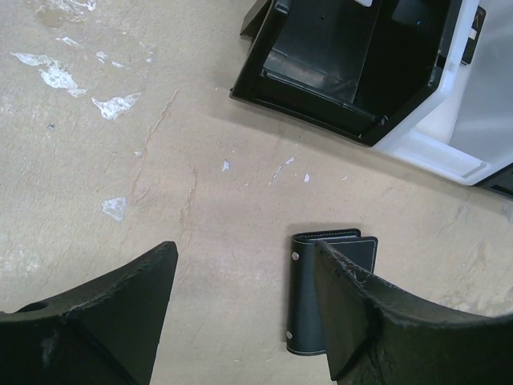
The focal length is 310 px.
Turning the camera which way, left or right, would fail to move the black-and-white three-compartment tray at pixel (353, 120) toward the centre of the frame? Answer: left
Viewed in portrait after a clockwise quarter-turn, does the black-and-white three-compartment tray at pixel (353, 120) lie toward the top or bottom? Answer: bottom
